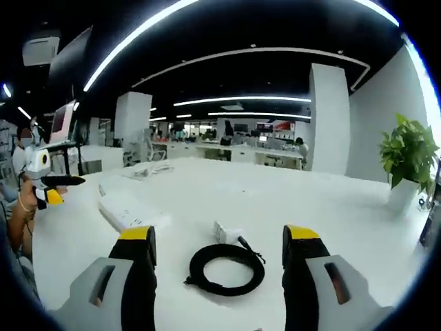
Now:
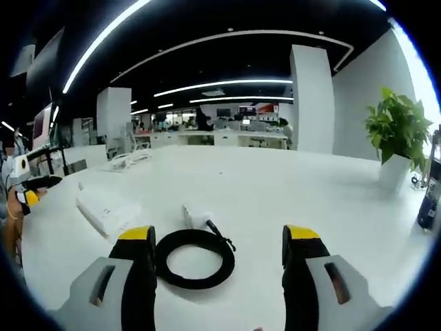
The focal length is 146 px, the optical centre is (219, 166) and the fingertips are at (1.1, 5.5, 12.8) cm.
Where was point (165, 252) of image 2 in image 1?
[201, 262]
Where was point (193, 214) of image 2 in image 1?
[227, 230]
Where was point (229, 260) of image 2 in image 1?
[259, 271]
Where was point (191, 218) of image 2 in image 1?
[226, 234]
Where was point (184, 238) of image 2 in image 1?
[217, 252]
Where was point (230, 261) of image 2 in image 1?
[260, 272]
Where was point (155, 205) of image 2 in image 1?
[182, 216]
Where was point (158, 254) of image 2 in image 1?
[194, 264]
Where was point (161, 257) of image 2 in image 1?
[198, 267]
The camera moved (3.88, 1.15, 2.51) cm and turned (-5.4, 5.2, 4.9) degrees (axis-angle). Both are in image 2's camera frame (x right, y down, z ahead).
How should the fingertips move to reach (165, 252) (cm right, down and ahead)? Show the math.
In image 1: (201, 262)
Lens distortion: too large to triangulate
Depth by eye ~ 15.2 cm
Right of the camera ~ -6.8 cm
Down from the camera ~ 10.8 cm
Offset = (right, down, depth) - fingertips = (-6.8, 10.8, 15.2) - (1.1, 5.5, 12.8) = (-7.9, 5.3, 2.4) cm
Would the fingertips close on that exact spot? no
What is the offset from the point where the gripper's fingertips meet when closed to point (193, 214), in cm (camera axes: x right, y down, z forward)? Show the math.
In image 1: (227, 230)
Lens distortion: too large to triangulate
Depth by eye ~ 20.1 cm
Right of the camera ~ -3.8 cm
Down from the camera ~ 6.9 cm
Offset = (right, down, depth) - fingertips = (-3.8, 6.9, 20.1) - (1.1, 5.5, 12.8) = (-4.9, 1.4, 7.3) cm
Would the fingertips close on that exact spot? no
